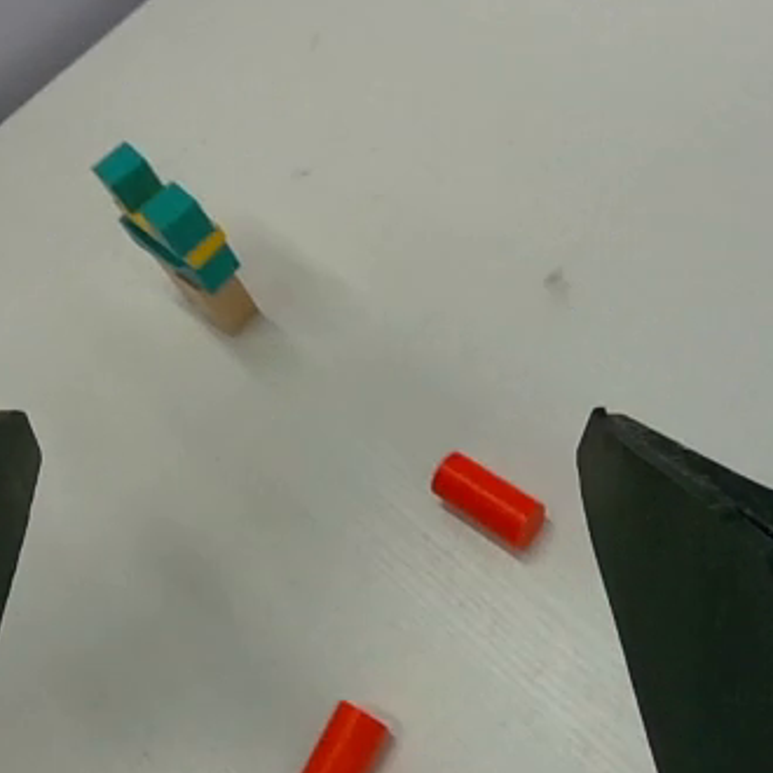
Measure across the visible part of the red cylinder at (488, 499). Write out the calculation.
Actual span ≈ 5.4 cm
Opposite edges: (438, 467), (538, 532)
Span in pixels = sqrt((538 - 438)^2 + (532 - 467)^2) = 119 px
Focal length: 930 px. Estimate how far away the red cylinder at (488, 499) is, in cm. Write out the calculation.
Depth = focal length * actual span / span in pixels = 930 * 5.4 / 119 = 42.2 cm
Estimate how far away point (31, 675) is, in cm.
47.5
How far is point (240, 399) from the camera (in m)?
0.530
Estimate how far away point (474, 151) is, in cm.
57.5
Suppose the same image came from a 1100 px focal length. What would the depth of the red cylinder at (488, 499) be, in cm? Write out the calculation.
Depth = focal length * actual span / span in pixels = 1100 * 5.4 / 119 = 49.9 cm
